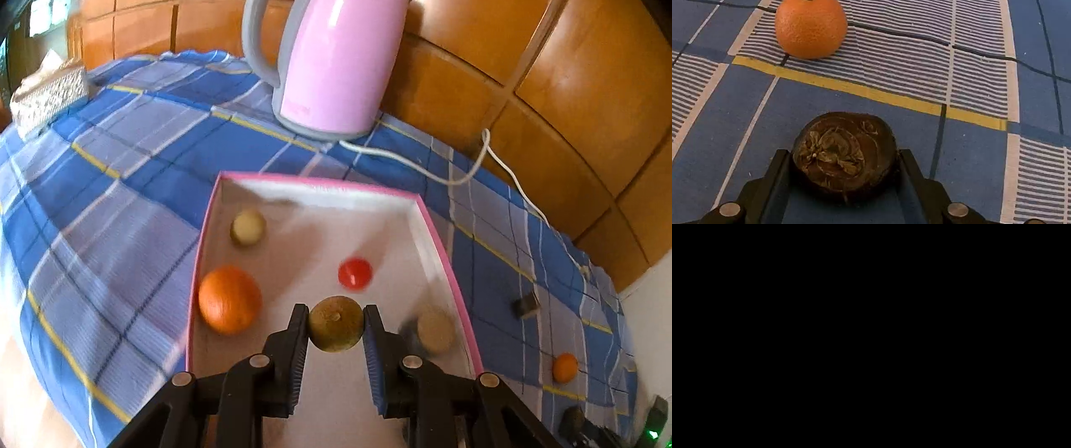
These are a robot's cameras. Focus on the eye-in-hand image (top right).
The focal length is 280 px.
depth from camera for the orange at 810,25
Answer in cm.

The orange at 810,25 sits about 13.9 cm away.

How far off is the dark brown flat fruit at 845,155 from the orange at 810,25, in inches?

About 2.7 in apart.

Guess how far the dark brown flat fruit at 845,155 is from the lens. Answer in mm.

103 mm.

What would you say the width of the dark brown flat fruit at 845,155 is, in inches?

About 1.6 in, judging by the image.

